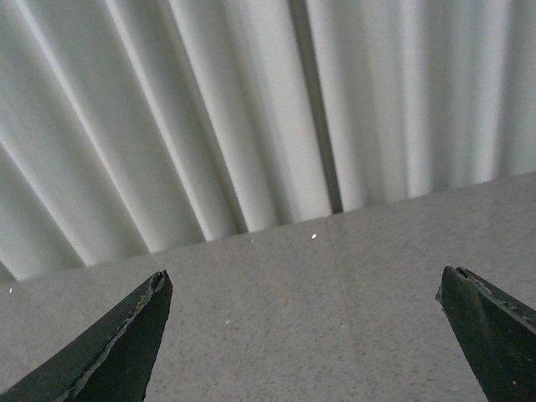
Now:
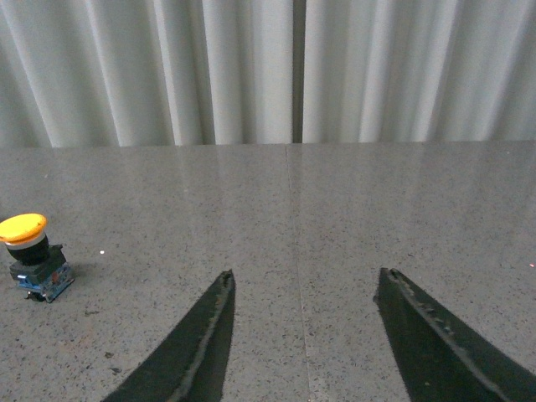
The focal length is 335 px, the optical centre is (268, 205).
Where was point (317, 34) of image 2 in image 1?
[338, 97]
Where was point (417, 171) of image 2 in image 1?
[495, 237]
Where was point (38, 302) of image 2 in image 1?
out of view
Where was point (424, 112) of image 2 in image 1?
[482, 148]
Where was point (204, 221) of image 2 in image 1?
[254, 376]
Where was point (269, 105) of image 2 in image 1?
[298, 179]
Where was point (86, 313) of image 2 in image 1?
out of view
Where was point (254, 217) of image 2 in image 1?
[311, 359]
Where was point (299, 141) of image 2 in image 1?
[340, 211]
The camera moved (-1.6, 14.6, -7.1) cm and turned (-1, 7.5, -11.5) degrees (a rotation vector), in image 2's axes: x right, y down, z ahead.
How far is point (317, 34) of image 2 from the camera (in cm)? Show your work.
Same point in image 1: (338, 97)
Lens distortion: small
Without the rotation = (338, 97) rotated by (1, -7.5, 11.5) degrees = (314, 105)
Parallax in y = 105 − 34 = 71 px
Pixels from centre = 105 − 205 = -100 px
Depth = (focal length × move down − pixels from centre × move ahead) / parallax = (335 × 14.6 − (-100) × (-7.1)) / 71 = (4891 − 710) / 71 = 4181 / 71 = 58.9 cm
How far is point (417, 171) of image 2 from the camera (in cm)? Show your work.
Same point in image 1: (495, 237)
Lens distortion: small
Without the rotation = (495, 237) rotated by (1, -7.5, 11.5) degrees = (426, 266)
Parallax in y = 266 − 171 = 95 px
Pixels from centre = 266 − 205 = 61 px
Depth = (focal length × move down − pixels from centre × move ahead) / parallax = (335 × 14.6 − 61 × (-7.1)) / 95 = (4891 − (-433.1)) / 95 = 5324.1 / 95 = 56.0 cm
